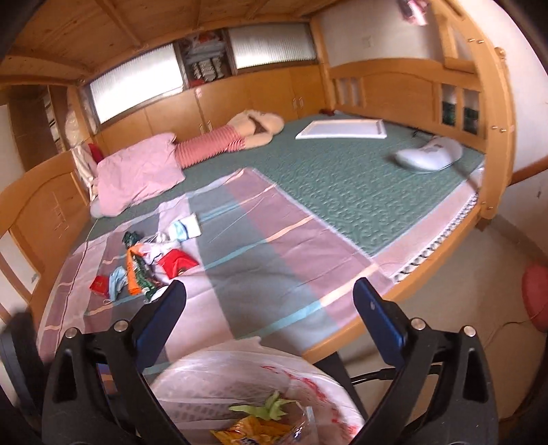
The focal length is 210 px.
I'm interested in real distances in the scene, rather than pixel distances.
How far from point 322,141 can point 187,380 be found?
1074 mm

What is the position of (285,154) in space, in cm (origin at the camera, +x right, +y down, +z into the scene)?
(6.5, -31.2, 93.7)

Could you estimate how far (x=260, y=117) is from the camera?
1.176 m

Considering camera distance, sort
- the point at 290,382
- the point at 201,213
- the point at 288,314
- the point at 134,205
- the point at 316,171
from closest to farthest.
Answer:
1. the point at 290,382
2. the point at 288,314
3. the point at 201,213
4. the point at 316,171
5. the point at 134,205

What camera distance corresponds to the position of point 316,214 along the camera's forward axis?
0.528 meters

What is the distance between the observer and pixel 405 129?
99.0 centimetres

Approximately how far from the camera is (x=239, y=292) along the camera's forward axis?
379 millimetres

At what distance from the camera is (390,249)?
15.07 inches

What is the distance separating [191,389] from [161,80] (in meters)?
1.719

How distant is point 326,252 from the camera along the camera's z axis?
0.414 metres

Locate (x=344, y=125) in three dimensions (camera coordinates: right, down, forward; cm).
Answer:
(46.7, -61.8, 118.5)

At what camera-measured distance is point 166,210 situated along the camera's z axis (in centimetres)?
73.2

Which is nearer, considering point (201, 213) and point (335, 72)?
point (201, 213)

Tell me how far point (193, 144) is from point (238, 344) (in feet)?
3.757

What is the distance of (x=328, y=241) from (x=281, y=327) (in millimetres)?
210

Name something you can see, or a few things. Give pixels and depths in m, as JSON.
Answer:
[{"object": "bed", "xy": [342, 191], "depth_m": 0.583}, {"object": "trash bag", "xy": [239, 383], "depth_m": 0.245}]

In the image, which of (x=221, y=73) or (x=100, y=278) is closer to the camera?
(x=100, y=278)

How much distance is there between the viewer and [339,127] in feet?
3.799
